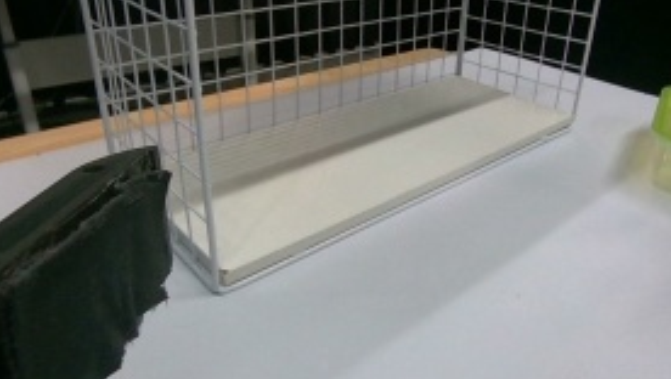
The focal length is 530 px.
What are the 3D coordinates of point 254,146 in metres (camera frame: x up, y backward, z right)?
(0.036, -0.445, -0.067)

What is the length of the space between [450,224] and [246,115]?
23.7 cm

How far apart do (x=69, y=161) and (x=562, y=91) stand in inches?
20.87

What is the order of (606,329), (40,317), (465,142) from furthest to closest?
(465,142)
(606,329)
(40,317)

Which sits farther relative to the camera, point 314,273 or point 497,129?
point 497,129

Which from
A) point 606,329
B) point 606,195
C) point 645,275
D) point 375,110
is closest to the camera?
point 606,329

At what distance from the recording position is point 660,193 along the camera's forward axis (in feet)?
1.349

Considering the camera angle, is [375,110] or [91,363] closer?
[91,363]

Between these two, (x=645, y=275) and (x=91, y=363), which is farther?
(x=645, y=275)

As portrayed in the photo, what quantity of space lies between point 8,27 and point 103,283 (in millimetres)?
1837

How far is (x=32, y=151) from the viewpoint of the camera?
470 mm

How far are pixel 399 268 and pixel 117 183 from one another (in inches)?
10.39

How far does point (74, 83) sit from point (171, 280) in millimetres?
1949

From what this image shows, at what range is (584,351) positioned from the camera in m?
0.272

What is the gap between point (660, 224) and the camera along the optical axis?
1.220 ft

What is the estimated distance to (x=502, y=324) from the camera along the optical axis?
0.290 m

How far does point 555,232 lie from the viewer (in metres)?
0.365

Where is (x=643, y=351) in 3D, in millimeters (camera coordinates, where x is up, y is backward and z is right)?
(-85, -271, 162)

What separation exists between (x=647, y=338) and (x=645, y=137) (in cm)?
29.8

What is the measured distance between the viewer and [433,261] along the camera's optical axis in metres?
0.337

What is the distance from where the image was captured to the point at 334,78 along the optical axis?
0.623m

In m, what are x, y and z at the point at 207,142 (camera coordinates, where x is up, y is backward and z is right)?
(0.040, -0.450, -0.106)

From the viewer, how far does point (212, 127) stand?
0.481 metres
